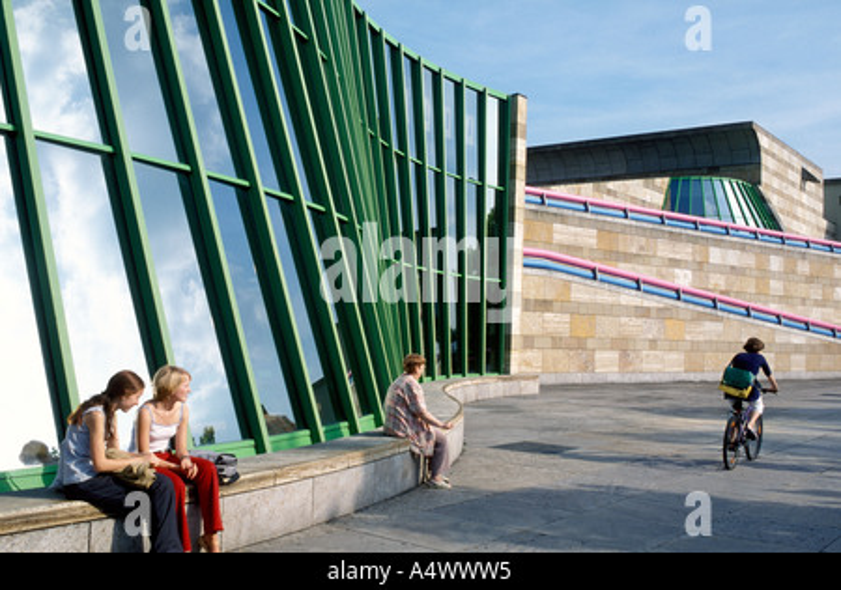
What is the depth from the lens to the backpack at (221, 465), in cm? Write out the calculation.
Edge pixels: (195, 449), (230, 484)
Actual span parallel to the image plane ≈ 37.5 cm
Span in pixels = √((230 - 195)² + (484 - 449)²) = 49 px
Focal length ≈ 840 px
Distance from the camera = focal length × actual span / span in pixels = 840 × 37.5 / 49 = 642.9 cm
